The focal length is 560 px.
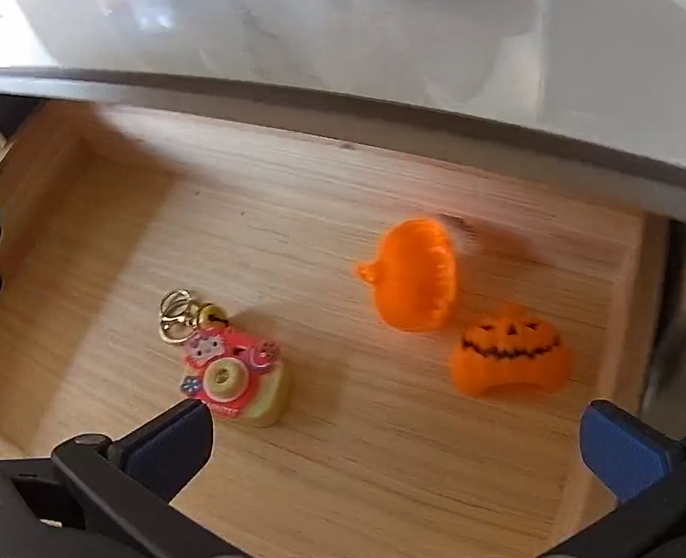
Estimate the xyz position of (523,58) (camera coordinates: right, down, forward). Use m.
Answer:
(0.048, -0.060, 0.140)

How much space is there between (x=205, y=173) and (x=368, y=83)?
0.751 feet

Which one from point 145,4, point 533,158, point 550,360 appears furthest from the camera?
point 550,360

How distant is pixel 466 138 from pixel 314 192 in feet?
0.628

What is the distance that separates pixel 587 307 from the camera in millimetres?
268

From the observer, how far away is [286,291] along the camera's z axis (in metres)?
0.312

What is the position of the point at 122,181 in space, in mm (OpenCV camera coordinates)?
(-158, -68, 377)

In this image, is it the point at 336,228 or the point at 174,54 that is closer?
the point at 174,54

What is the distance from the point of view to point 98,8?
199 mm

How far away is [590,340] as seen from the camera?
260 millimetres

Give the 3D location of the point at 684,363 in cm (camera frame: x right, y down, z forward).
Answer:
(14.9, 3.8, 21.3)

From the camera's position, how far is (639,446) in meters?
0.087

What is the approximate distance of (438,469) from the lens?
247 mm

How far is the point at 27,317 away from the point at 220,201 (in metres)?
0.159

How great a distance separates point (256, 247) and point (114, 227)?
0.363 ft

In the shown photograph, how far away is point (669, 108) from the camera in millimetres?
124

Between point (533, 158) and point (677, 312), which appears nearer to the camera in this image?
point (533, 158)

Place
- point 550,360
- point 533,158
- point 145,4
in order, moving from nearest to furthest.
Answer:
point 533,158 → point 145,4 → point 550,360

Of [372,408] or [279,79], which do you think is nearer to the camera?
[279,79]

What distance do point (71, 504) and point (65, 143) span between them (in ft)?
1.217

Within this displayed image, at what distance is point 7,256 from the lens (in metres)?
0.364

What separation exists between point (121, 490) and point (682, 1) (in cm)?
20.0

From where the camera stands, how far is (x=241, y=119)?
0.169m
